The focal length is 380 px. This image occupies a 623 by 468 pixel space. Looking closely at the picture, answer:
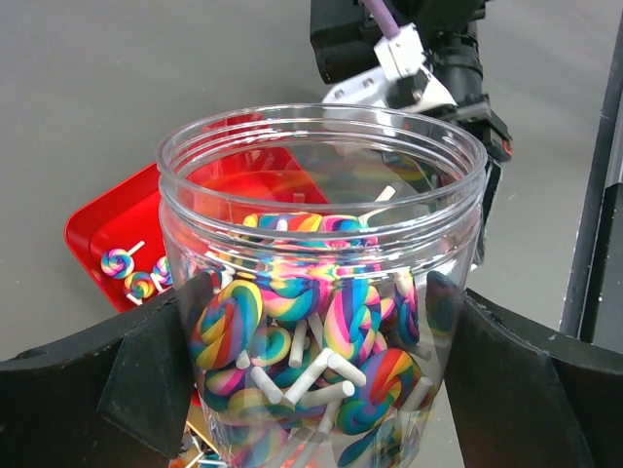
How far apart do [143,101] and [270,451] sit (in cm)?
37.2

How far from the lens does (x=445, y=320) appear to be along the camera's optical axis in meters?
0.10

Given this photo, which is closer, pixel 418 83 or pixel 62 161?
pixel 418 83

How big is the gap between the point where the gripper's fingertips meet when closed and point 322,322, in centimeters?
6.8

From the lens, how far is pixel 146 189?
0.34 metres

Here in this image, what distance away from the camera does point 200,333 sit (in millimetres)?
95

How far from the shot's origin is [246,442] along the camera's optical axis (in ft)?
0.32

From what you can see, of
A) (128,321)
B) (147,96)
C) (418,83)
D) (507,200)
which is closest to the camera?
(128,321)

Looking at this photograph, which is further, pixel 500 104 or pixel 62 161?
pixel 500 104

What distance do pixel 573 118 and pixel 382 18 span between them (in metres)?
0.41

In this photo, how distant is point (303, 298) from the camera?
7.9 centimetres

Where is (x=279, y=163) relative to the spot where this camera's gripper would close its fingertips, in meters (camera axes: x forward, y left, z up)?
(-0.007, 0.015, 0.046)

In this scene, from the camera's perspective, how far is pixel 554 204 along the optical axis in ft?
1.44

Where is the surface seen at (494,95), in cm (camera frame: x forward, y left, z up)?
(45.5, -21.5, 16.8)

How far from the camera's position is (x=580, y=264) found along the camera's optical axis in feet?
1.42

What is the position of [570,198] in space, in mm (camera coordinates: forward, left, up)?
(446, -302, 43)

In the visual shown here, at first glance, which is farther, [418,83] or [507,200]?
[507,200]

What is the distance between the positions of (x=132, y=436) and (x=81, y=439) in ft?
0.06

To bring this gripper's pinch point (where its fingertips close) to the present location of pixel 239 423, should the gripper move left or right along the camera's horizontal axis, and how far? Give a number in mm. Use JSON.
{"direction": "left", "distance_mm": 20}

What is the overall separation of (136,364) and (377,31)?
0.25m

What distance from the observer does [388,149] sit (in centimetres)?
13.1

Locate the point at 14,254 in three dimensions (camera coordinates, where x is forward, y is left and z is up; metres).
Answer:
(0.327, 0.263, -0.018)

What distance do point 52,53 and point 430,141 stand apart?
413mm

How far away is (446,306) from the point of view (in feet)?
0.32

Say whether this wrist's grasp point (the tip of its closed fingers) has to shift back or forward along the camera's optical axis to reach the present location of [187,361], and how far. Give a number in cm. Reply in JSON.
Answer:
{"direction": "back", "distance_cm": 3.0}

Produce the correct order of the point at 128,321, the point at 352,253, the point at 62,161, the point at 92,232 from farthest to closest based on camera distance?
1. the point at 62,161
2. the point at 92,232
3. the point at 128,321
4. the point at 352,253
